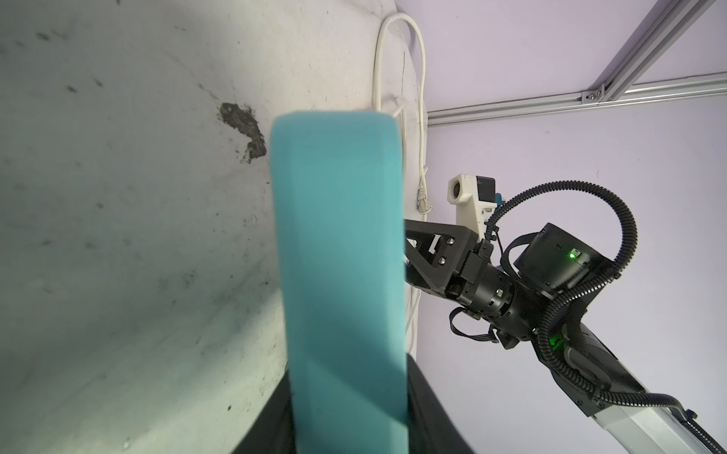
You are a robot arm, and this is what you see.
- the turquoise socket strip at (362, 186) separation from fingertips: 2.7 inches
